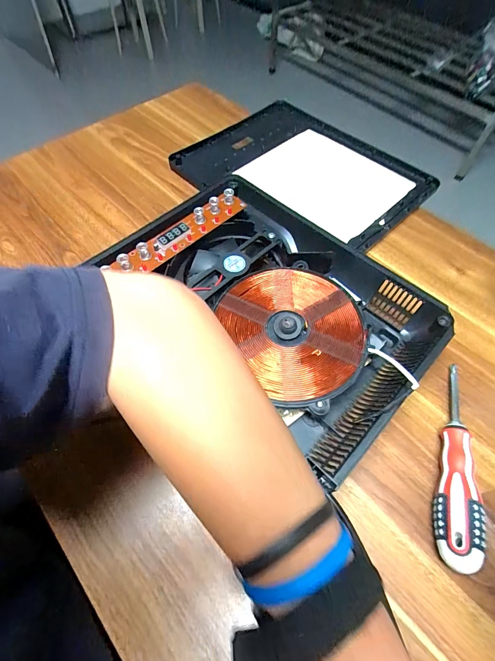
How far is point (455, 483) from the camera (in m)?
0.284
